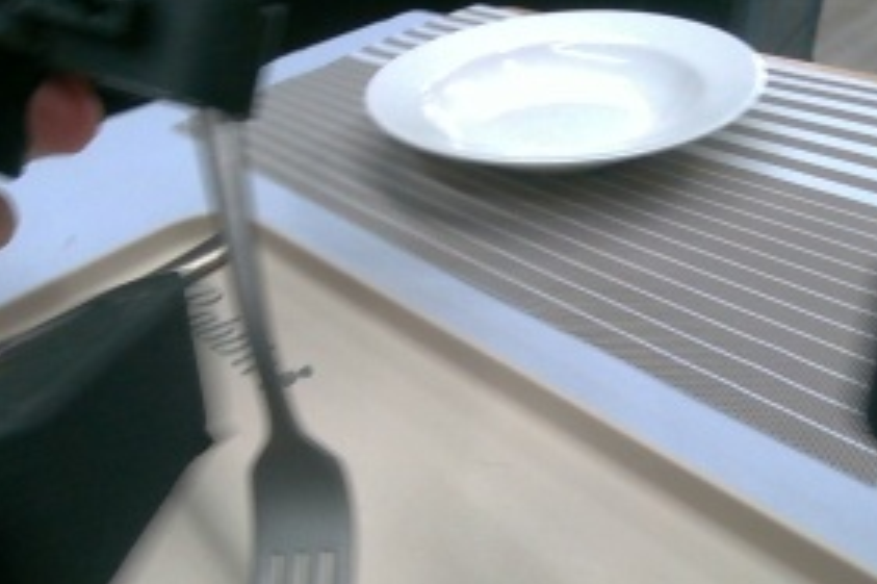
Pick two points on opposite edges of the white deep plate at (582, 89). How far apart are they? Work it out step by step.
Physical size ~ 20.5 cm
Edges: (369, 89), (759, 89)
Size in pixels = 759 - 369 = 390 px
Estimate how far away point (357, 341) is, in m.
0.261
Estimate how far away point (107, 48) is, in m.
0.129
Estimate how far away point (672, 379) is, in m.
0.236
